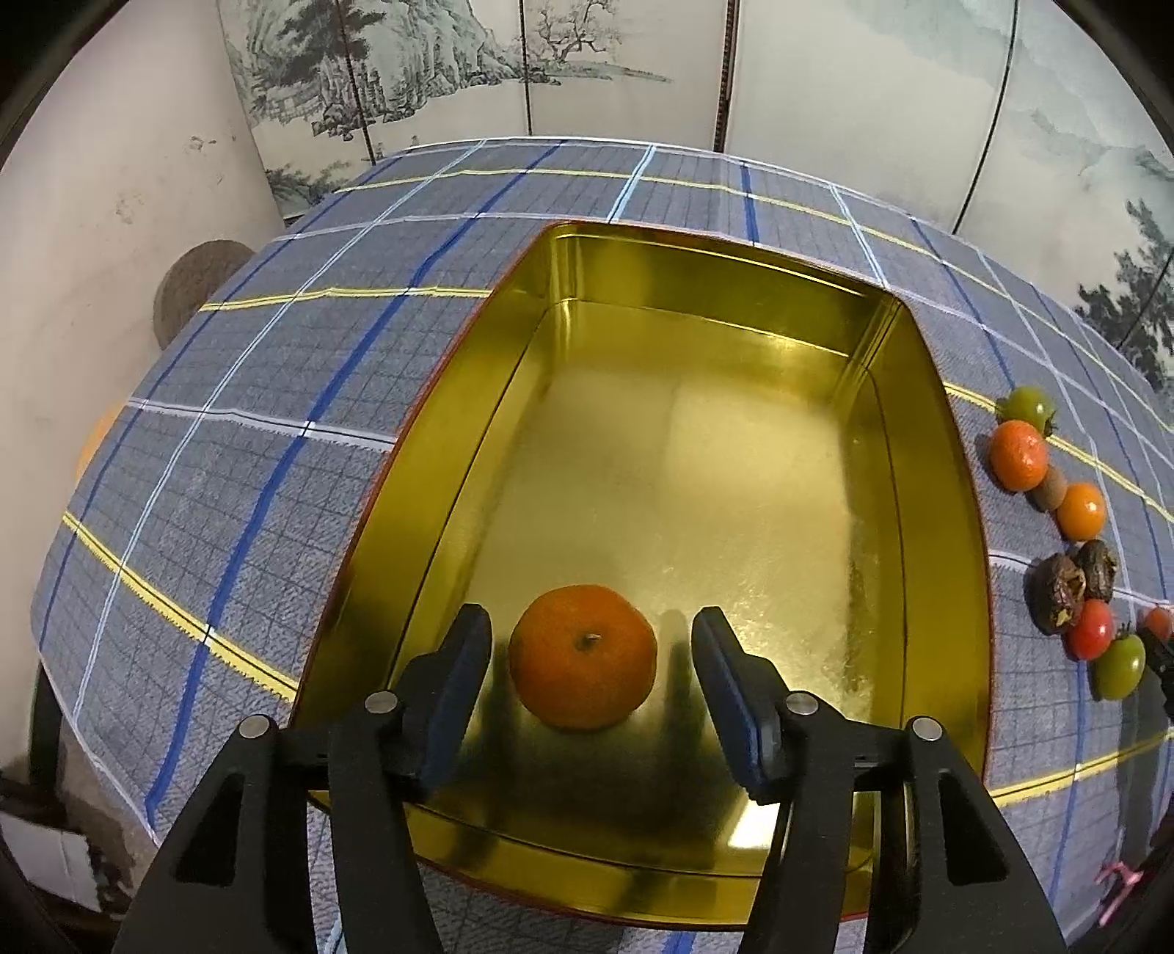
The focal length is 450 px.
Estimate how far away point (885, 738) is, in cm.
6.5
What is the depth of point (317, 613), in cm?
14.2
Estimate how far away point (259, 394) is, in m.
0.201
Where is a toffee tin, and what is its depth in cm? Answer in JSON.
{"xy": [734, 293], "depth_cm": 19.2}
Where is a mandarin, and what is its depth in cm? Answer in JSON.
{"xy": [582, 654], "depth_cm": 10.5}
